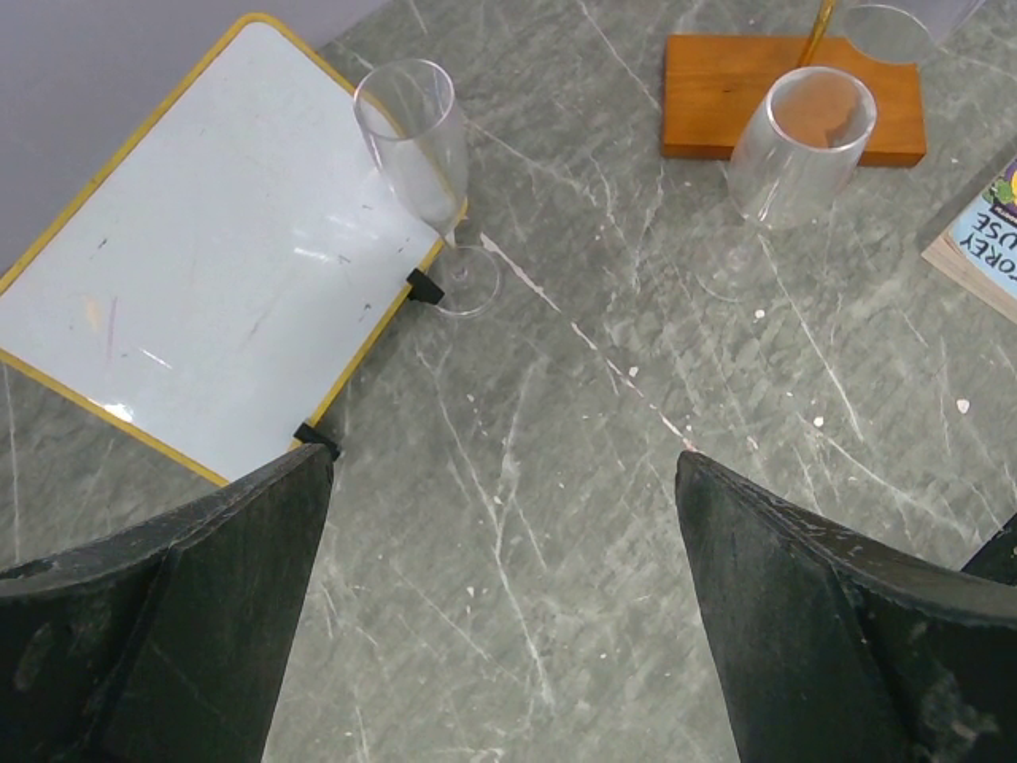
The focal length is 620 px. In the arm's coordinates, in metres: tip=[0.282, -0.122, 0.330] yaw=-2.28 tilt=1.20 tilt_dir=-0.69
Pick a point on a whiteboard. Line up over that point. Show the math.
Whiteboard: pixel (202, 301)
Spot straight below the gripper: (546, 553)
Gap right in the image ~ -0.235 m
Gap up in the image ~ 0.165 m
Image right, in the arm's axes = (cos(yaw), sin(yaw)) = (cos(-2.28), sin(-2.28)) = (-0.651, -0.759)
Image up, in the arm's axes = (-sin(yaw), cos(yaw)) = (0.759, -0.651)
Move = gap right * image right + gap up * image up = -0.235 * (-0.651, -0.759) + 0.165 * (0.759, -0.651) = (0.278, 0.071) m
New position = tip + move = (0.282, -0.122) + (0.278, 0.071) = (0.560, -0.051) m
Distance to move = sqrt(0.278**2 + 0.071**2) = 0.287 m
Already lined up (within 0.02 m)? 0.287 >= 0.02, so no
